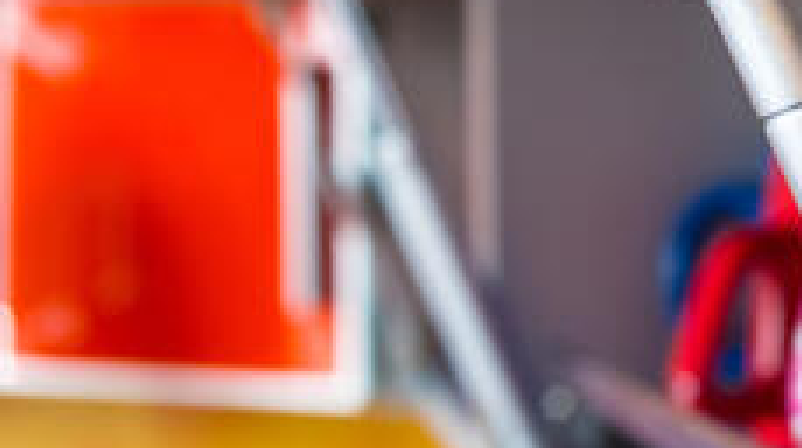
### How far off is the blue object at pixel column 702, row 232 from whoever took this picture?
Estimated at 0.541 m.

